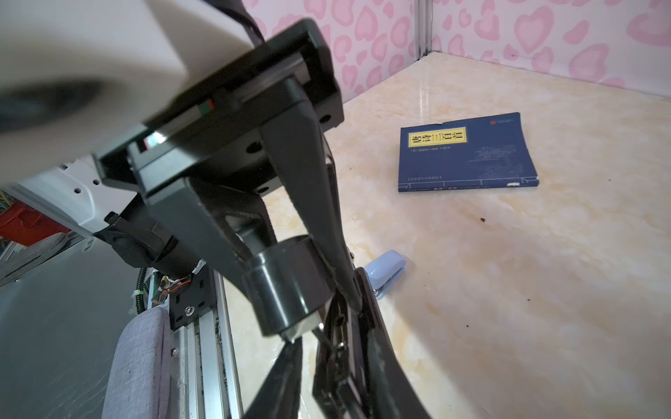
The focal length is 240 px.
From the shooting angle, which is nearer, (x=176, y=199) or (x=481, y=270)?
(x=176, y=199)

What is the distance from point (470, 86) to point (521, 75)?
0.311 ft

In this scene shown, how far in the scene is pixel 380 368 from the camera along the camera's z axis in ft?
0.237

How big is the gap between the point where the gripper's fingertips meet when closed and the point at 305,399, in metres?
0.207

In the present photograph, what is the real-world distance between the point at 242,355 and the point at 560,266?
0.381 metres

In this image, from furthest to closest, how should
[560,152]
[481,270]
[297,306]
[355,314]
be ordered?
[560,152] > [481,270] > [355,314] > [297,306]

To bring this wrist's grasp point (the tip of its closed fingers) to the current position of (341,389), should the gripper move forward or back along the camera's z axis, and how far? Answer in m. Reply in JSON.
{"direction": "back", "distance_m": 0.019}

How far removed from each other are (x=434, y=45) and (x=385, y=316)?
761mm

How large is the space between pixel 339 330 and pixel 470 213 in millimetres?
302

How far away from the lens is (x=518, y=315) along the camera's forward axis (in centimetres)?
24.0

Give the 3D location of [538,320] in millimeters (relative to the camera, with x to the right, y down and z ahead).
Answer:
(204, 103, 233)

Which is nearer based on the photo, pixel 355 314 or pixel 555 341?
pixel 355 314

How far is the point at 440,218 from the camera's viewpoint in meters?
0.335

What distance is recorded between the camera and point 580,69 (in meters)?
0.446

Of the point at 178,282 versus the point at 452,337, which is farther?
the point at 178,282

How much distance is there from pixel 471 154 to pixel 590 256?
185mm

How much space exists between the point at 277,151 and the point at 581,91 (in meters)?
0.584

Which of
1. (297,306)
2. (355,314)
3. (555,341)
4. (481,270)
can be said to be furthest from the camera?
(481,270)

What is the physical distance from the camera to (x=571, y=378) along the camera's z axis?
20.2cm

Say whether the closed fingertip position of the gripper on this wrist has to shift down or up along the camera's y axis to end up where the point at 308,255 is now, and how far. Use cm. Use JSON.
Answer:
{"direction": "up", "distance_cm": 3.5}

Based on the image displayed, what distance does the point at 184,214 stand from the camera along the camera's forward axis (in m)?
0.087

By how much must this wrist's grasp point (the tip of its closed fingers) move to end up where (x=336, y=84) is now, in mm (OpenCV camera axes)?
(2, -102, 8)

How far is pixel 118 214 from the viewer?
287mm

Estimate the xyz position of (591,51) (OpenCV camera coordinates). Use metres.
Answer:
(0.465, -0.267, 0.423)

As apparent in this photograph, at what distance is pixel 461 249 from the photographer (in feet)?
0.982

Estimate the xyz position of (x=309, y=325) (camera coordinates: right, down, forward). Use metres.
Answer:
(-0.008, 0.035, 0.075)

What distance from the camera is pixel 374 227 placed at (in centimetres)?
35.8
